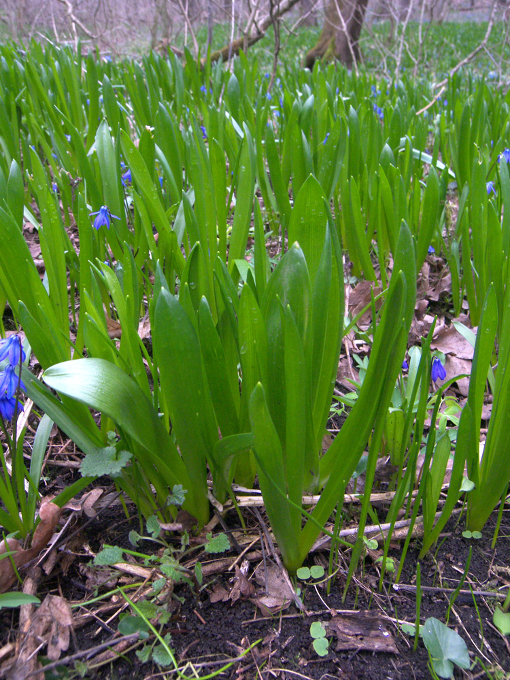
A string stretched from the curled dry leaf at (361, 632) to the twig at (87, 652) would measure 14cm.
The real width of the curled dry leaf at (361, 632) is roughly 2cm.
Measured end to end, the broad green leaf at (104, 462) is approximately 3cm.
